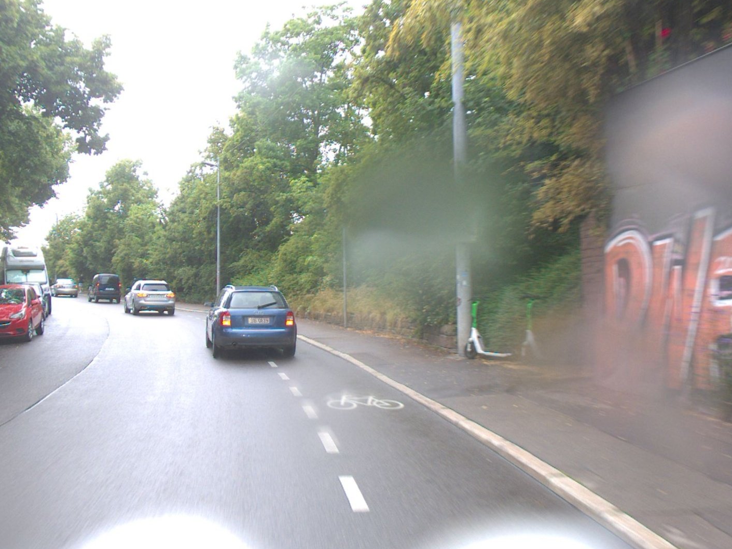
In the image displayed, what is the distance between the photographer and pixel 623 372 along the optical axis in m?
10.7

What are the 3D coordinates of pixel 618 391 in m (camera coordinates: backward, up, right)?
(-10.51, -1.38, 3.12)

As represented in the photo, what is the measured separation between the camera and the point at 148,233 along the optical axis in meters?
63.8

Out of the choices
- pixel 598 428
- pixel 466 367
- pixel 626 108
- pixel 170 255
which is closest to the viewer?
pixel 598 428

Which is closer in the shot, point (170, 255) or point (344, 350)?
point (344, 350)

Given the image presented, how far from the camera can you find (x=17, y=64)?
1578cm

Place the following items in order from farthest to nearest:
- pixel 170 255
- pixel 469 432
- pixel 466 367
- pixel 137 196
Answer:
pixel 137 196 > pixel 170 255 > pixel 466 367 > pixel 469 432

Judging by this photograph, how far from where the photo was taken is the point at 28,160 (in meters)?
24.5

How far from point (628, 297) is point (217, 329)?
9.15 metres

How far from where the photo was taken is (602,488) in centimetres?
605

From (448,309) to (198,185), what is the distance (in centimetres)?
3858

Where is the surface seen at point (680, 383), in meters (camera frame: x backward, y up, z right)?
(-9.29, -1.14, 3.43)

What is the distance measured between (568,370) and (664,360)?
354 centimetres

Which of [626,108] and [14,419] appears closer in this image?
[14,419]

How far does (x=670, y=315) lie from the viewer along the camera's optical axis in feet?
31.6

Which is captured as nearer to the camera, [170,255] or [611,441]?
[611,441]

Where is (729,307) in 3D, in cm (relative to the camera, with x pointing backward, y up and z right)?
(-858, -32, 365)

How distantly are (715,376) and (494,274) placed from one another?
941 centimetres

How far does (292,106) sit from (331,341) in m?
21.2

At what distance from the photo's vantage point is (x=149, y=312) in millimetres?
35401

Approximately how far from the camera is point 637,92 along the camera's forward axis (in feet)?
35.6

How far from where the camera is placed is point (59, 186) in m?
26.4

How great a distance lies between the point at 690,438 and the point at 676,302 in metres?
2.46
